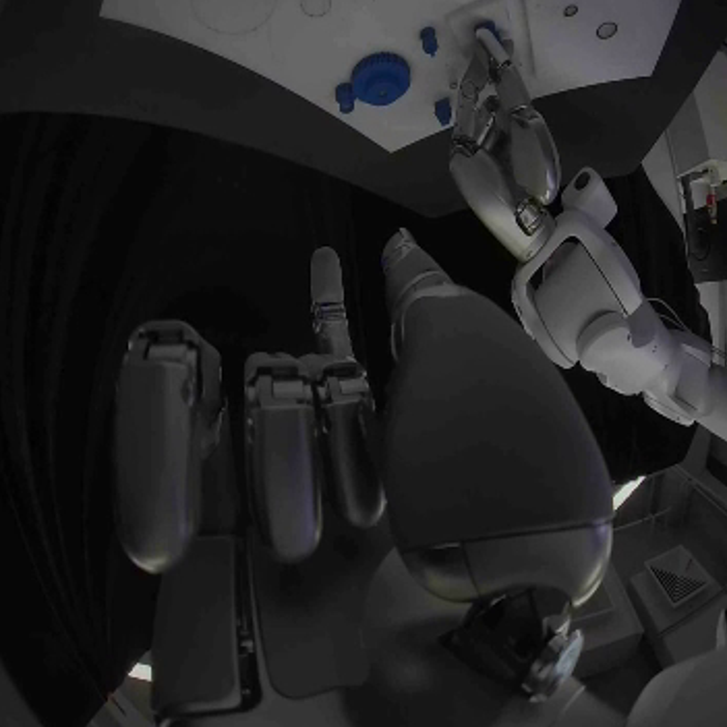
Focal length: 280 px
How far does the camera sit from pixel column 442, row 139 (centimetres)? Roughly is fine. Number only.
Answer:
37
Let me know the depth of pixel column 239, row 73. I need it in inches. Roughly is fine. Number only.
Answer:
7
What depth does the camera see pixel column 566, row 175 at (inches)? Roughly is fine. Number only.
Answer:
18
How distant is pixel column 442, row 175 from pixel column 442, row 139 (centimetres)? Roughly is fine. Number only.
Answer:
15
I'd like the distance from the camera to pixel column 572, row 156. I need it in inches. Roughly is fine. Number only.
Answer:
15
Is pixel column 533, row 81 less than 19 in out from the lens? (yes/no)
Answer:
Yes.
